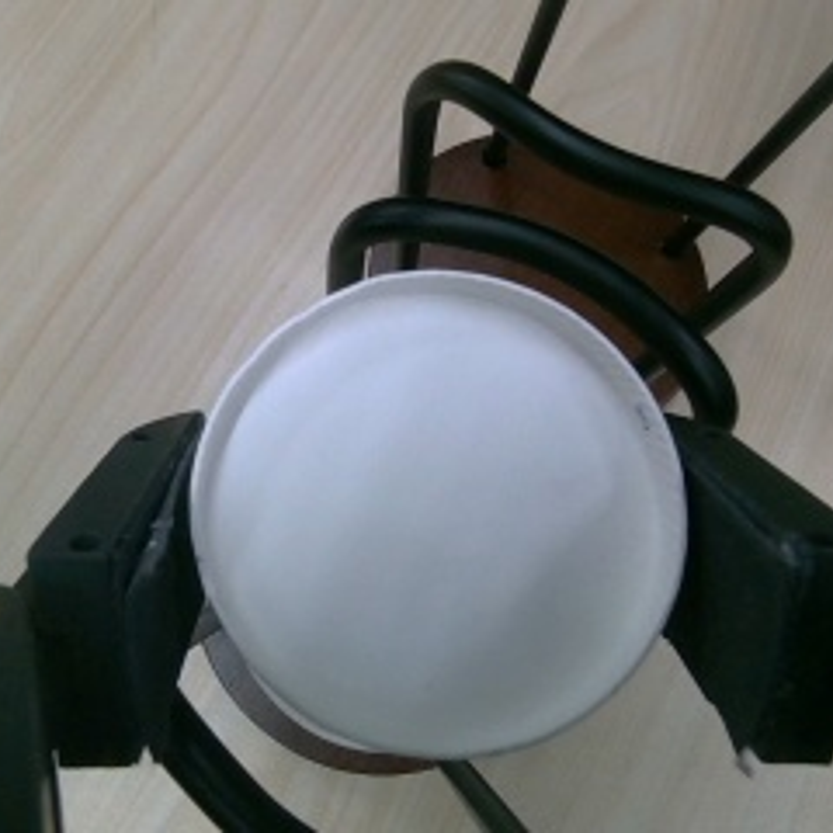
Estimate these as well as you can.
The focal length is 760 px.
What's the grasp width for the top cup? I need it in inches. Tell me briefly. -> roughly 2.0 inches
